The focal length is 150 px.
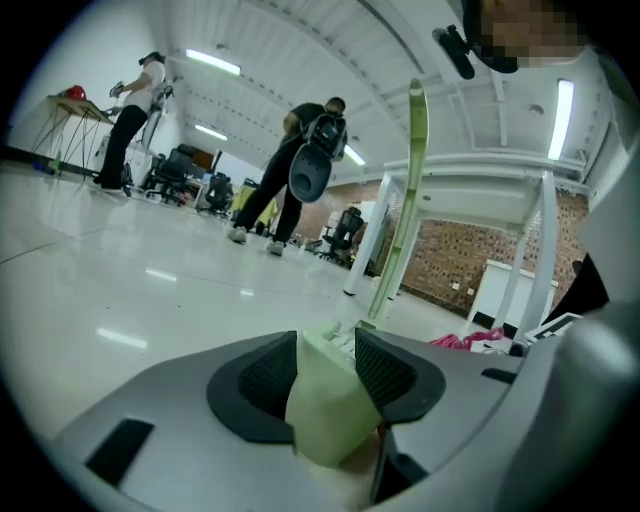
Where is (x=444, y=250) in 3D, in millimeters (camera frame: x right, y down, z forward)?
(1984, -102, 2172)

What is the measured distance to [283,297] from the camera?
1.457ft

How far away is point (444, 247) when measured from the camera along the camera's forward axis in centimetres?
218.1

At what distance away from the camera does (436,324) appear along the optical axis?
29.03 inches

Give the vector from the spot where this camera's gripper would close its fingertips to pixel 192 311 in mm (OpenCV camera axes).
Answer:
(-244, 44, 98)

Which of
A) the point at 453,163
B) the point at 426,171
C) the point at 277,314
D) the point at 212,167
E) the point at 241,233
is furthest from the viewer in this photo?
the point at 212,167

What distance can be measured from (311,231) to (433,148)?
4.084m

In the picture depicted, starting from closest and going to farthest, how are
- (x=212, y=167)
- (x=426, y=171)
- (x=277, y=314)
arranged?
(x=277, y=314) < (x=426, y=171) < (x=212, y=167)

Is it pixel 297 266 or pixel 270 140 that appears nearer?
pixel 297 266

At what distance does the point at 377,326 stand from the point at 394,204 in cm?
323.3

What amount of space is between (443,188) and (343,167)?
454.2 centimetres

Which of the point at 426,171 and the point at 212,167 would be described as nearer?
the point at 426,171

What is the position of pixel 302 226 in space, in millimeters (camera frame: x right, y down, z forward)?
(-898, -1149, 5676)

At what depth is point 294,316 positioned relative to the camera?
35.8 cm

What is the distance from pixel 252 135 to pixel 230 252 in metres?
5.347

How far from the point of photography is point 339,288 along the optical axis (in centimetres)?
83.4

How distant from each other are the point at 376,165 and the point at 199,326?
4.670 meters

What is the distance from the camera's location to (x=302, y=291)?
56.6 centimetres

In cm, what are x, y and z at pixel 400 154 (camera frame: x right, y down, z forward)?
(170.7, -235.1, 289.8)

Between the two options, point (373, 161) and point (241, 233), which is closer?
point (241, 233)

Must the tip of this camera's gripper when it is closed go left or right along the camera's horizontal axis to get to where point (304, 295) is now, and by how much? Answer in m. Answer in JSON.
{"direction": "left", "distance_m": 0.086}

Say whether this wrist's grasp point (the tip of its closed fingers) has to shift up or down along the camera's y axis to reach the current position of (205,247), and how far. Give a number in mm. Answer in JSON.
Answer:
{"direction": "up", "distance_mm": 96}

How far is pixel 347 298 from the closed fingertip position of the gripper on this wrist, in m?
0.604

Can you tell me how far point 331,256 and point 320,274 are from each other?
2051 millimetres

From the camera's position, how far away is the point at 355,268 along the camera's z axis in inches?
29.81

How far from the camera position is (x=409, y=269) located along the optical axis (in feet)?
8.400

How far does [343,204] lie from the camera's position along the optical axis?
431.8 cm
